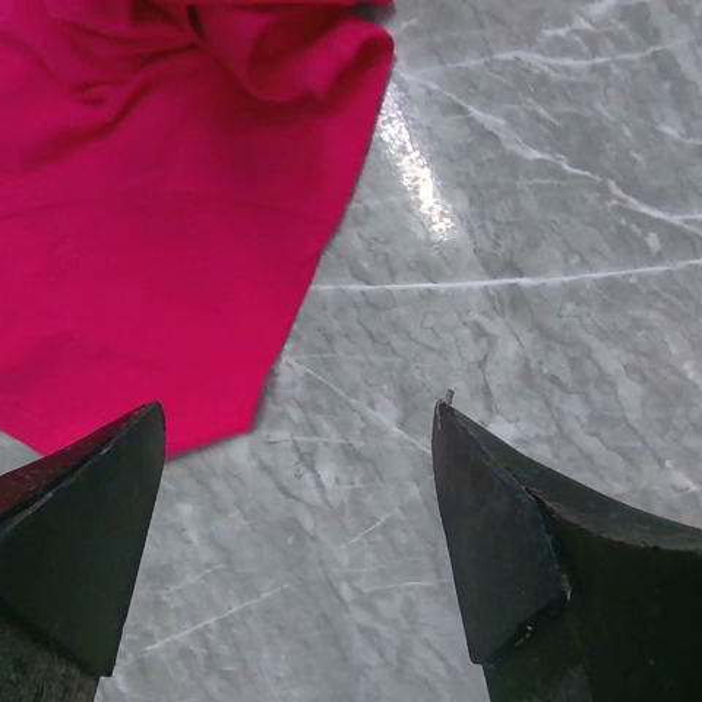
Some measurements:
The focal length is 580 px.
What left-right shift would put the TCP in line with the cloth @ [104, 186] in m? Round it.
left 0.10
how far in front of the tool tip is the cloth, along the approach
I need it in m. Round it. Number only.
0.17
